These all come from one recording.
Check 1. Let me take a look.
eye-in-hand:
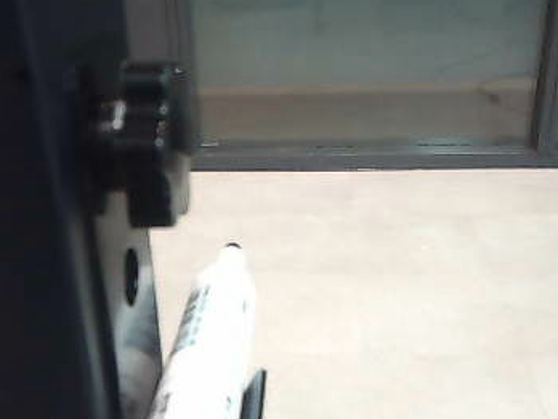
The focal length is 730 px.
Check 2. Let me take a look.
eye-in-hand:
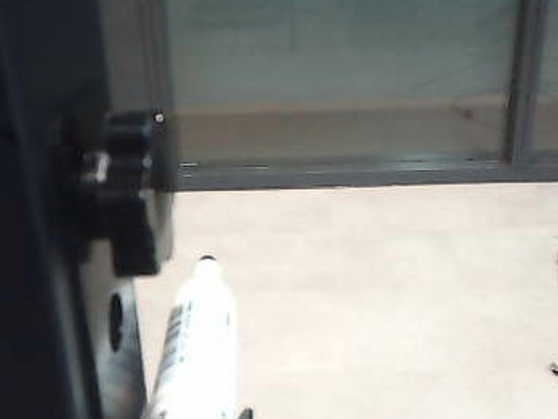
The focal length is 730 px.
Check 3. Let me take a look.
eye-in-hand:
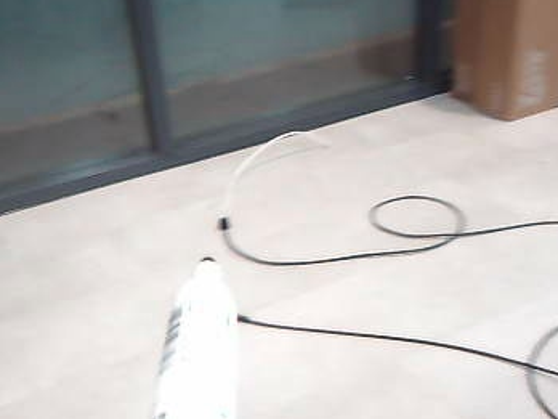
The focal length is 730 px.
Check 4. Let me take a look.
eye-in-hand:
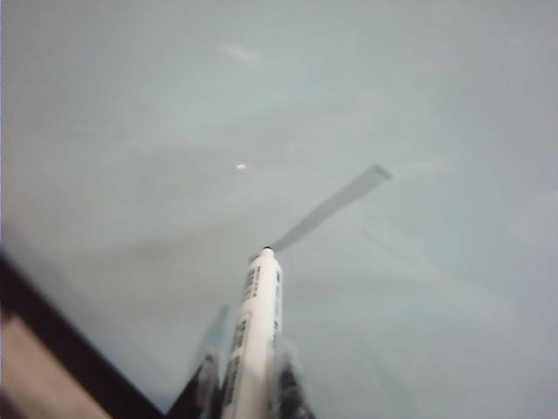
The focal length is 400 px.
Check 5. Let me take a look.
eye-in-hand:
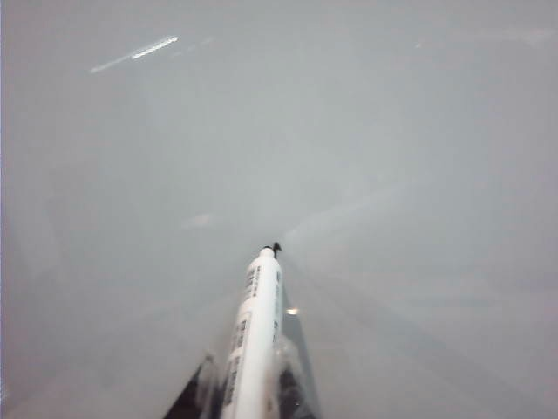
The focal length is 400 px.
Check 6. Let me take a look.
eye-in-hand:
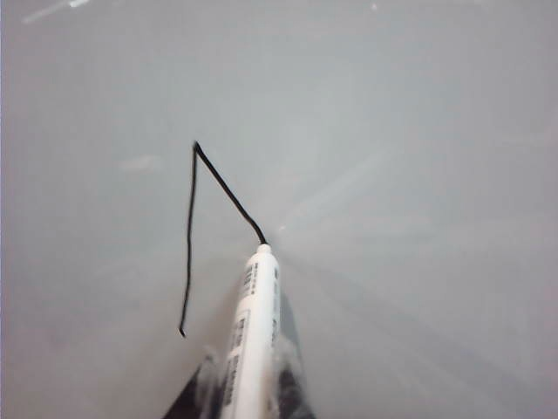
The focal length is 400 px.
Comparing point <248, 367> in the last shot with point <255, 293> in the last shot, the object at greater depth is point <255, 293> in the last shot.
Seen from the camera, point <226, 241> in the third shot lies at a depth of 6.4 ft.
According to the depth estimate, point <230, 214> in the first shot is 6.6 ft from the camera.
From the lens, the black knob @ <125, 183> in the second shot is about 0.3 ft away.
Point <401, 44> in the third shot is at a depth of 8.8 ft.
